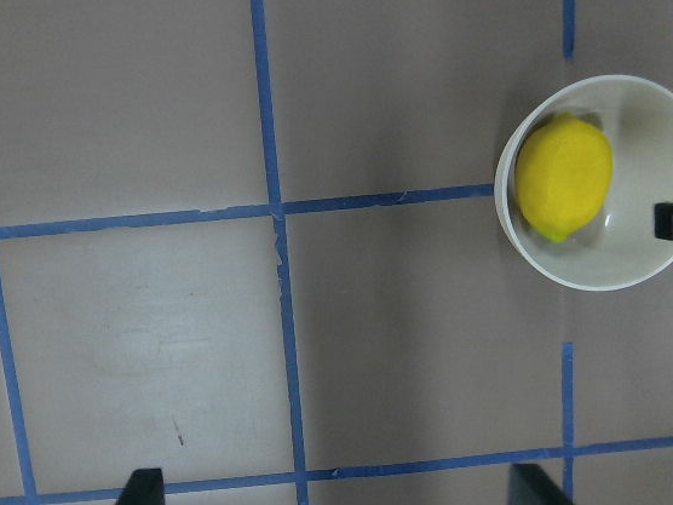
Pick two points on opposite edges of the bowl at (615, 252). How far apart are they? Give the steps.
Actual size ≈ 14.7 cm
Opposite edges: (583, 80), (583, 290)
Apparent size = 290 - 80 = 210 px
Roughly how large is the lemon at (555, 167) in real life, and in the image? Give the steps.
Actual size ≈ 7.5 cm
Opposite edges: (527, 139), (599, 211)
Apparent size = sqrt((599 - 527)^2 + (211 - 139)^2) = 102 px
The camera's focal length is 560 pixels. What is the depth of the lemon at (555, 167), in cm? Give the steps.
Distance = focal length * actual size / apparent size = 560 * 7.5 / 102 = 41.2 cm
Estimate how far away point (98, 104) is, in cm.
44.6
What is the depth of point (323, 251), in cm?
46.9
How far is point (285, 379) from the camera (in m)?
0.49
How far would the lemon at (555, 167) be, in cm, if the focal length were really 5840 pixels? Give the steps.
Distance = focal length * actual size / apparent size = 5840 * 7.5 / 102 = 429.4 cm
